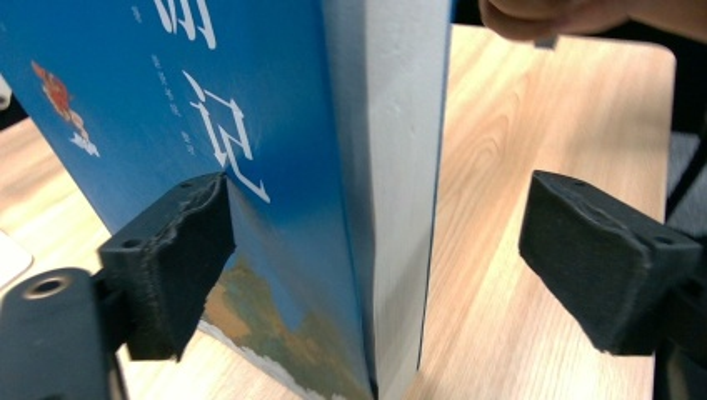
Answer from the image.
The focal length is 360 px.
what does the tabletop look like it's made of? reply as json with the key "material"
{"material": "wood or wood-look laminate"}

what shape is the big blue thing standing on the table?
it's a rectangular block shape with flat sides and straight edges.

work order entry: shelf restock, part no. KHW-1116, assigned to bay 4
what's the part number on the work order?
it's KHW-1116

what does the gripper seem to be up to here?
it seems to be reaching its open jaws around a blue book, probably to grasp it.

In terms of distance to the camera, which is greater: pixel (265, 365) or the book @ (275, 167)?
pixel (265, 365)

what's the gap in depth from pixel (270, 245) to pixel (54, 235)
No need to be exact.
approximately 0.17 m

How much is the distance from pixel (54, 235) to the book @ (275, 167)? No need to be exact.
approximately 0.28 m

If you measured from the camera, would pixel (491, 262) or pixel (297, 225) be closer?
pixel (297, 225)

